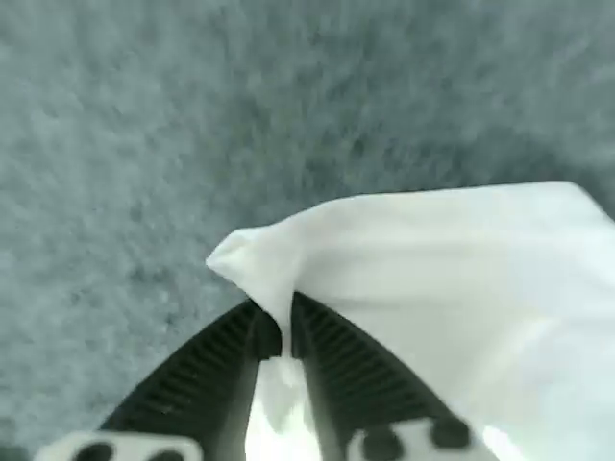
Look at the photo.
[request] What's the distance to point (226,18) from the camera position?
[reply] around 12.1 centimeters
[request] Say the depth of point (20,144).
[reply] around 13.0 centimeters
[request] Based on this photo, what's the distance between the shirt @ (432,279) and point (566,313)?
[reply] around 4.0 centimeters
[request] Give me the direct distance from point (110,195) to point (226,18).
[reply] around 6.2 centimeters
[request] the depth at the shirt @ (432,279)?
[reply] around 12.6 centimeters
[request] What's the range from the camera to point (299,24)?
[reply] around 12.0 centimeters
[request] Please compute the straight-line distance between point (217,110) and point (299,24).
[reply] around 3.3 centimeters
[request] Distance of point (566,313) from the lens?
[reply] around 12.6 centimeters
